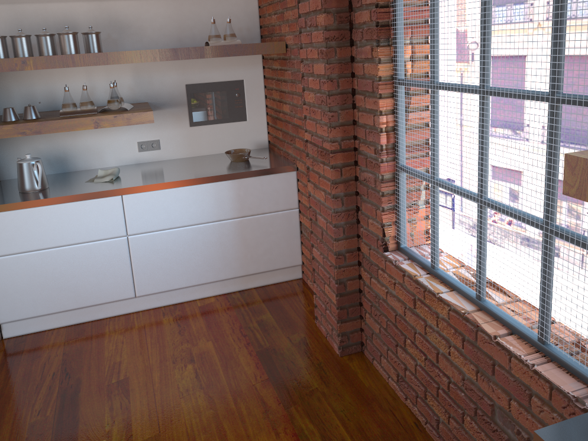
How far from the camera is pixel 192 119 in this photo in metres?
4.00

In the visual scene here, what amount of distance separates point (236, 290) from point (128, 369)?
99 centimetres

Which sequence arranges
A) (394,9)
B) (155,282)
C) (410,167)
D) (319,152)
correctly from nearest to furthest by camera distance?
(394,9), (410,167), (319,152), (155,282)

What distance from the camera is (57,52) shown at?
3.24 metres

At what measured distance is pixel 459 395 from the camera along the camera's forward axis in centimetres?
209

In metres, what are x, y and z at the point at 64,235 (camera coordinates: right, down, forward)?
(-1.43, 0.09, 3.27)

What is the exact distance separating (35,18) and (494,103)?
4815mm

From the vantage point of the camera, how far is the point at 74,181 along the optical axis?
11.6 feet

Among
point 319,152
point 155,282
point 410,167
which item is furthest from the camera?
point 155,282

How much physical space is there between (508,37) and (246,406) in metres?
4.86

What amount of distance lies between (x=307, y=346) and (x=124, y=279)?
1294 mm

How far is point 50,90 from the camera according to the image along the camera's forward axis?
143 inches

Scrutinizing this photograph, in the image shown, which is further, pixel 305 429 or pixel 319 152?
pixel 319 152

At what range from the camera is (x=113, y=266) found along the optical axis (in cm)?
343

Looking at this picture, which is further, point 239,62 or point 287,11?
point 239,62

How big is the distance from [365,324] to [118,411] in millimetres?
1321

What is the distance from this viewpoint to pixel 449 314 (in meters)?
2.07

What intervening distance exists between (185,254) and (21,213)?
1033 mm

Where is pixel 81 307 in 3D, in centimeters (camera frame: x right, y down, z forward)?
(-136, 55, 345)

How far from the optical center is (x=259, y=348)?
3.10 metres

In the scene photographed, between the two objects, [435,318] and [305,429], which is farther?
[305,429]

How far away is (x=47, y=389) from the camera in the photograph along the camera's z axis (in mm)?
2866

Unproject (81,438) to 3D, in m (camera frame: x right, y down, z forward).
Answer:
(-0.97, 0.98, 2.51)
